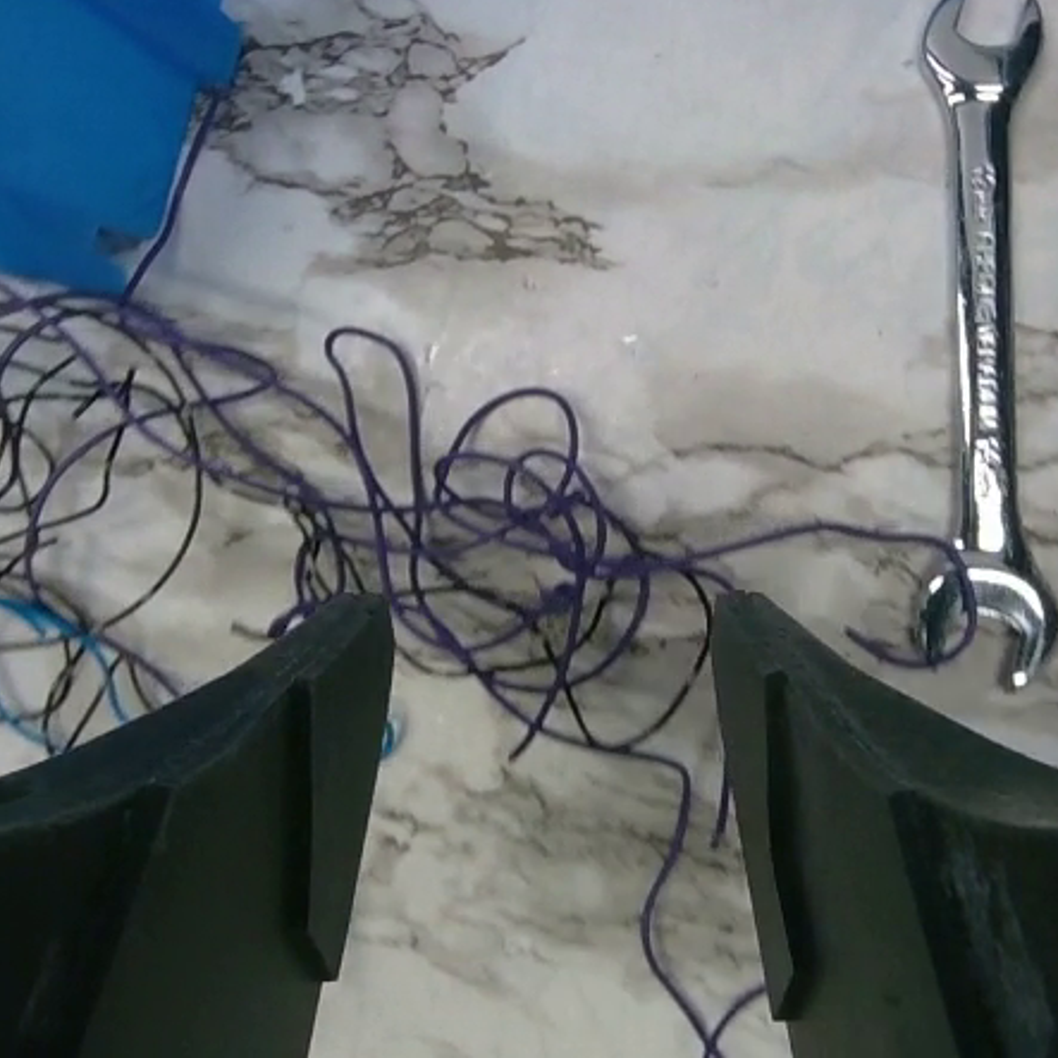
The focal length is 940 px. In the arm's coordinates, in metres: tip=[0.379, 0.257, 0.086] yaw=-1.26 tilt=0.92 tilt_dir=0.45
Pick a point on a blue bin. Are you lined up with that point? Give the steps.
Blue bin: pixel (17, 60)
Going straight down, the gripper lands at: (615, 586)
Error right in the picture ~ -0.103 m
Error up in the picture ~ 0.102 m
Picture right, in the arm's axes = (cos(yaw), sin(yaw)) = (cos(-1.26), sin(-1.26)) = (0.306, -0.952)
Picture up, in the arm's axes = (-sin(yaw), cos(yaw)) = (0.952, 0.306)
Move = error right * picture right + error up * picture up = -0.103 * (0.306, -0.952) + 0.102 * (0.952, 0.306) = (0.066, 0.129) m
New position = tip + move = (0.379, 0.257) + (0.066, 0.129) = (0.445, 0.386) m
Distance to move = sqrt(0.066**2 + 0.129**2) = 0.145 m
Lined up (within 0.02 m)? 0.145 >= 0.02, so no
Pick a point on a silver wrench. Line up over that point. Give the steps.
Silver wrench: pixel (977, 80)
Going straight down, the gripper lands at: (615, 586)
Error right in the picture ~ 0.081 m
Error up in the picture ~ 0.109 m
Picture right, in the arm's axes = (cos(yaw), sin(yaw)) = (cos(-1.26), sin(-1.26)) = (0.306, -0.952)
Picture up, in the arm's axes = (-sin(yaw), cos(yaw)) = (0.952, 0.306)
Move = error right * picture right + error up * picture up = 0.081 * (0.306, -0.952) + 0.109 * (0.952, 0.306) = (0.129, -0.044) m
New position = tip + move = (0.379, 0.257) + (0.129, -0.044) = (0.508, 0.213) m
Distance to move = sqrt(0.129**2 + (-0.044)**2) = 0.136 m
Lined up to begin with (within 0.02 m)? 0.136 >= 0.02, so no
